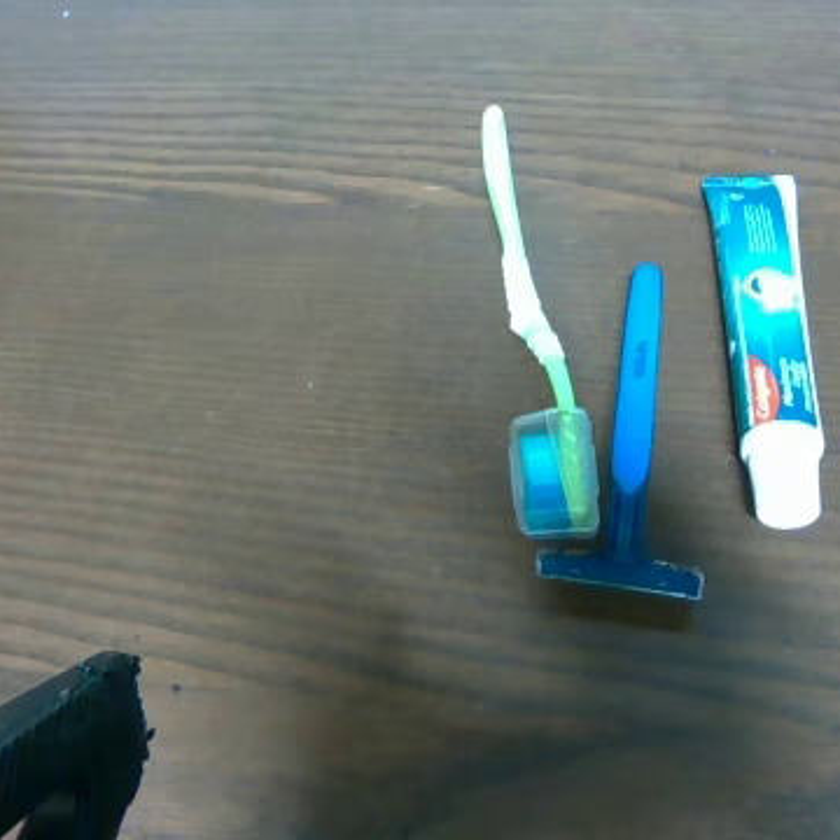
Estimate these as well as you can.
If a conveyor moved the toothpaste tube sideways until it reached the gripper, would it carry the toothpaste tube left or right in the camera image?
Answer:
Left.
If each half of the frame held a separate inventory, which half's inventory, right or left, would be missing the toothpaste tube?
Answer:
Left.
